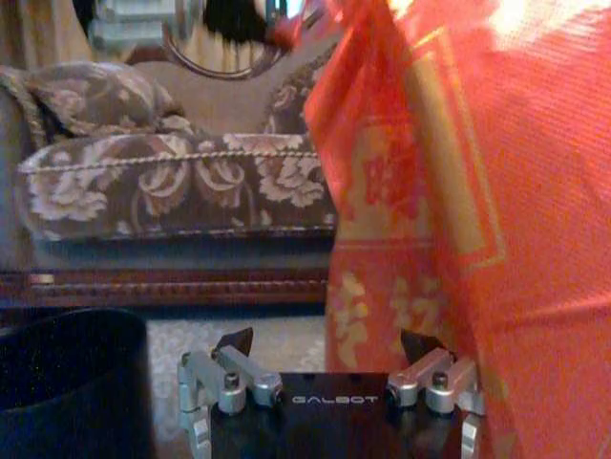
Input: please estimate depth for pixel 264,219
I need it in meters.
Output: 0.882 m
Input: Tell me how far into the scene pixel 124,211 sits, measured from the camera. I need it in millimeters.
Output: 845 mm
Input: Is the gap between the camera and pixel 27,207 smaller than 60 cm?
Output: no
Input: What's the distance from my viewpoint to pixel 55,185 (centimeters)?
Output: 82.3 cm
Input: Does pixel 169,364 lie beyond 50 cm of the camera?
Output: yes
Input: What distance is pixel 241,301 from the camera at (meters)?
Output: 1.009 m
